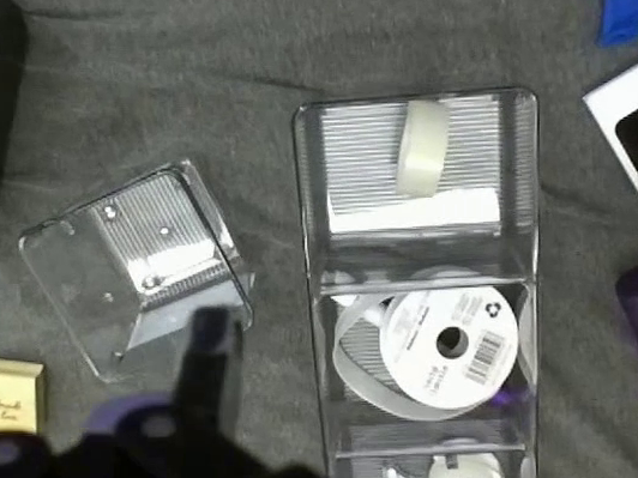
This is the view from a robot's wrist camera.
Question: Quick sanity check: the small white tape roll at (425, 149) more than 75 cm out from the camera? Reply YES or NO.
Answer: NO

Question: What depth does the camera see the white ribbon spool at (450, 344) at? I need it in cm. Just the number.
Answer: 54.5

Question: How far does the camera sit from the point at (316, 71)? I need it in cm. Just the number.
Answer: 51.4

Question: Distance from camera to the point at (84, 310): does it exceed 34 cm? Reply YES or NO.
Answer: YES

